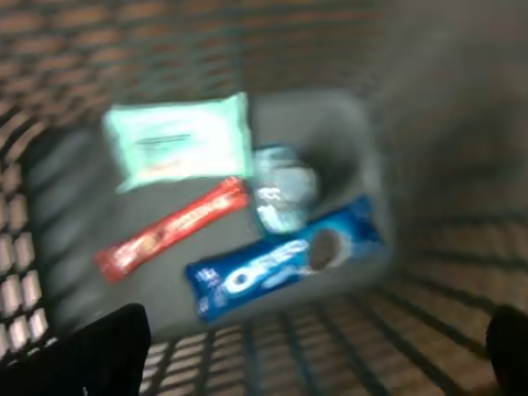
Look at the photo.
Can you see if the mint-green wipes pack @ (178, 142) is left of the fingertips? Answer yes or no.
Yes.

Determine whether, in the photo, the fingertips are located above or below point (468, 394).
Above.

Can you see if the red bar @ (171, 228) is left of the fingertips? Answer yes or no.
Yes.

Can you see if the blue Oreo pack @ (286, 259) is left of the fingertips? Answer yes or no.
Yes.

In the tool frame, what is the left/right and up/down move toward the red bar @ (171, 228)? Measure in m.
0.147 metres to the left / 0.114 metres down.

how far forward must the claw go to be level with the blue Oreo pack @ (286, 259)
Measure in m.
Approx. 0.227 metres.

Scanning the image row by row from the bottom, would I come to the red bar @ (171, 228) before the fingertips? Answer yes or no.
No.

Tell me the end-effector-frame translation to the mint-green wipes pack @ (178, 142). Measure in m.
0.135 metres to the left / 0.033 metres down / 0.269 metres forward.

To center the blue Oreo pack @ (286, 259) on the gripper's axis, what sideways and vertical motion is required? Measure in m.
0.030 metres to the left / 0.142 metres down.

